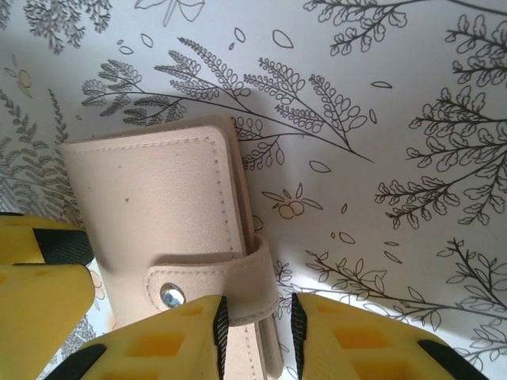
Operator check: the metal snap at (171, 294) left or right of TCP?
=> Left, I think.
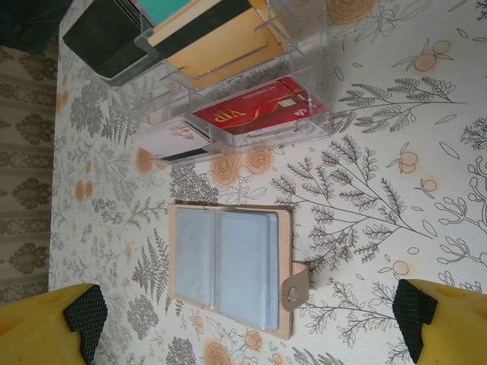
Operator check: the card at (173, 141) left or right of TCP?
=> Left, I think.
